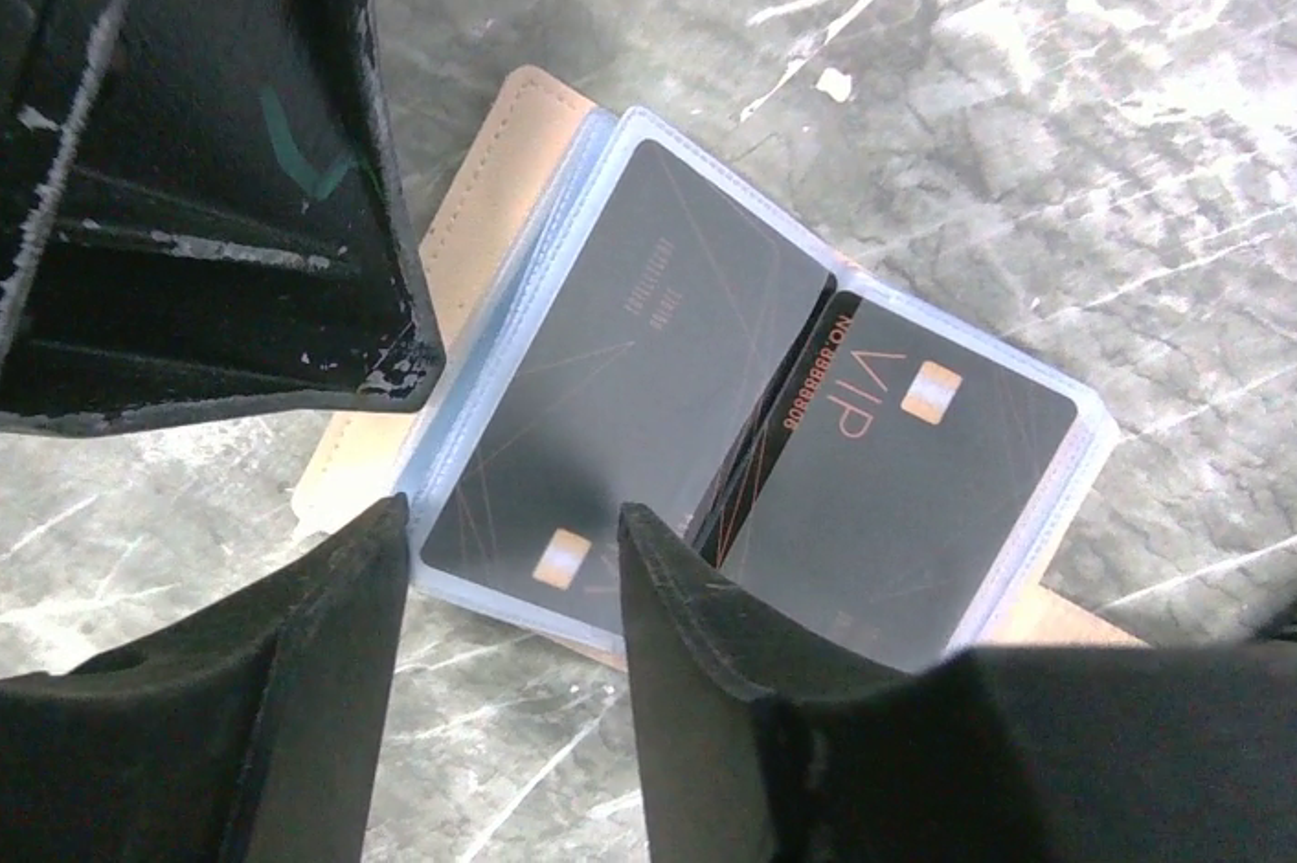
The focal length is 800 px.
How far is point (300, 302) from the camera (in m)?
0.113
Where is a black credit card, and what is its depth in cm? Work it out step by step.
Position in the image: (680, 311)
Edges: (526, 601), (737, 202)
Apparent span = sqrt((737 - 526)^2 + (601 - 202)^2) = 451 px
True span: about 9.2 cm
Distance = focal length * true span / apparent span = 800 * 9.2 / 451 = 16.3 cm
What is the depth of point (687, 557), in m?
0.112
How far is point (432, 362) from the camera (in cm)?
13.9
